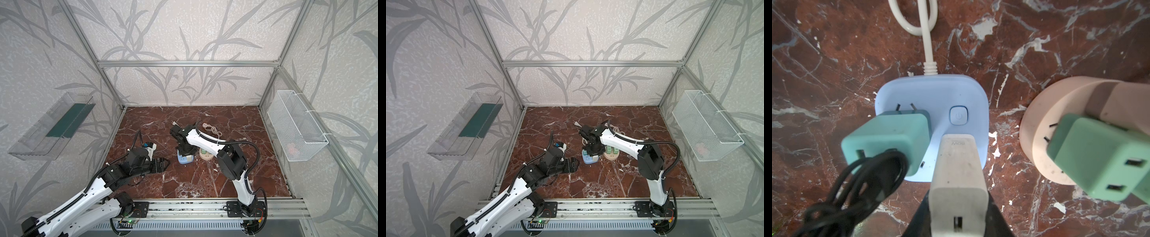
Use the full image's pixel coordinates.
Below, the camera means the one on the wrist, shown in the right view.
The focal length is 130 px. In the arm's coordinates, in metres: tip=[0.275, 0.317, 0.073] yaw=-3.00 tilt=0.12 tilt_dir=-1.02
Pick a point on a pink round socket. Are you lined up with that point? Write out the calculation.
Pink round socket: pixel (1042, 126)
Spot straight below the gripper: (954, 195)
Offset right in the picture ≈ 0.076 m
Offset up in the picture ≈ 0.033 m
Picture right, in the arm's axes = (cos(yaw), sin(yaw)) = (cos(-3.00), sin(-3.00)) = (-0.990, -0.141)
Picture up, in the arm's axes = (-sin(yaw), cos(yaw)) = (0.141, -0.990)
Move = offset right × picture right + offset up × picture up = 0.076 × (-0.990, -0.141) + 0.033 × (0.141, -0.990) = (-0.071, -0.043) m
Target = tip + move = (0.275, 0.317) + (-0.071, -0.043) = (0.204, 0.274) m
Distance to move = √((-0.071)² + (-0.043)²) = 0.083 m
Lined up (within 0.02 m)? 0.083 ≥ 0.02, so no
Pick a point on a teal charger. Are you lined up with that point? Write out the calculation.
Teal charger: pixel (888, 139)
Spot straight below the gripper: (954, 195)
Offset right in the picture ≈ -0.034 m
Offset up in the picture ≈ 0.045 m
Picture right, in the arm's axes = (cos(yaw), sin(yaw)) = (cos(-3.00), sin(-3.00)) = (-0.990, -0.141)
Picture up, in the arm's axes = (-sin(yaw), cos(yaw)) = (0.141, -0.990)
Move = offset right × picture right + offset up × picture up = -0.034 × (-0.990, -0.141) + 0.045 × (0.141, -0.990) = (0.040, -0.040) m
Target = tip + move = (0.275, 0.317) + (0.040, -0.040) = (0.315, 0.277) m
Distance to move = √(0.040² + (-0.040)²) = 0.057 m
Lined up (within 0.02 m)? 0.057 ≥ 0.02, so no
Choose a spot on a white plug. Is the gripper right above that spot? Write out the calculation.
White plug: pixel (959, 174)
Spot straight below the gripper: (954, 195)
Offset right in the picture ≈ 0.003 m
Offset up in the picture ≈ 0.028 m
Picture right, in the arm's axes = (cos(yaw), sin(yaw)) = (cos(-3.00), sin(-3.00)) = (-0.990, -0.141)
Picture up, in the arm's axes = (-sin(yaw), cos(yaw)) = (0.141, -0.990)
Move = offset right × picture right + offset up × picture up = 0.003 × (-0.990, -0.141) + 0.028 × (0.141, -0.990) = (0.001, -0.028) m
Target = tip + move = (0.275, 0.317) + (0.001, -0.028) = (0.276, 0.289) m
Distance to move = √(0.001² + (-0.028)²) = 0.028 m
Lined up (within 0.02 m)? 0.028 ≥ 0.02, so no
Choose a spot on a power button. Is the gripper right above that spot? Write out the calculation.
Power button: pixel (958, 118)
Spot straight below the gripper: (954, 195)
Offset right in the picture ≈ 0.002 m
Offset up in the picture ≈ 0.041 m
Picture right, in the arm's axes = (cos(yaw), sin(yaw)) = (cos(-3.00), sin(-3.00)) = (-0.990, -0.141)
Picture up, in the arm's axes = (-sin(yaw), cos(yaw)) = (0.141, -0.990)
Move = offset right × picture right + offset up × picture up = 0.002 × (-0.990, -0.141) + 0.041 × (0.141, -0.990) = (0.004, -0.041) m
Target = tip + move = (0.275, 0.317) + (0.004, -0.041) = (0.279, 0.276) m
Distance to move = √(0.004² + (-0.041)²) = 0.041 m
Lined up (within 0.02 m)? 0.041 ≥ 0.02, so no
